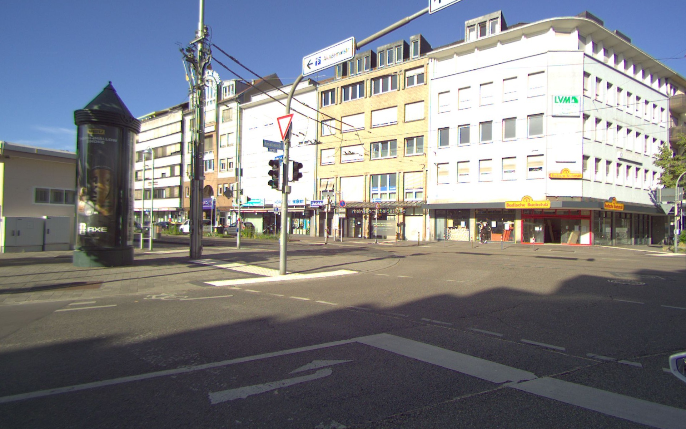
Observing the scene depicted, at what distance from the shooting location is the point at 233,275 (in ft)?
29.7

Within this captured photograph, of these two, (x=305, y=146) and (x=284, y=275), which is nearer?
(x=284, y=275)

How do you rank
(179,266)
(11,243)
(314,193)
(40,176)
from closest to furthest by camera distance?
(179,266)
(11,243)
(40,176)
(314,193)

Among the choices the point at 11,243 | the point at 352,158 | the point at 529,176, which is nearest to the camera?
the point at 11,243

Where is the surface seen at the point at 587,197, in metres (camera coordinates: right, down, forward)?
(18.74, -1.49, 27.29)

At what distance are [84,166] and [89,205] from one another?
1105mm

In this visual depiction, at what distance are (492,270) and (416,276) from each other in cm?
265

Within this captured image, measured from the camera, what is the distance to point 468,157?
29.8 m

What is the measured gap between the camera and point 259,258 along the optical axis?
12330 millimetres

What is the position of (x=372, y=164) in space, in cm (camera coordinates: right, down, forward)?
(270, -507, 3529)

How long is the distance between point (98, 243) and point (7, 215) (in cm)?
643

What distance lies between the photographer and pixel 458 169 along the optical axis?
30.5m

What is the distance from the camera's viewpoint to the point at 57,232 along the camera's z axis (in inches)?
570

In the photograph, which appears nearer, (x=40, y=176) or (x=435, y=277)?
(x=435, y=277)

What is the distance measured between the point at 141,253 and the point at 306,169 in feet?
93.8

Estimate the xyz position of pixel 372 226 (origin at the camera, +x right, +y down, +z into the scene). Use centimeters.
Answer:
(269, 88, 3544)

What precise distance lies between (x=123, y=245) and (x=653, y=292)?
13.7 metres

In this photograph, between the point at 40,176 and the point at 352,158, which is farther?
the point at 352,158

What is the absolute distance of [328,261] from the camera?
1197 cm

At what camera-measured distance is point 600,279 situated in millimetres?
8908

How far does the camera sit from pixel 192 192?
1280cm

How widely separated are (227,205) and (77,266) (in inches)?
1589

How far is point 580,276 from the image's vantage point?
9234 millimetres
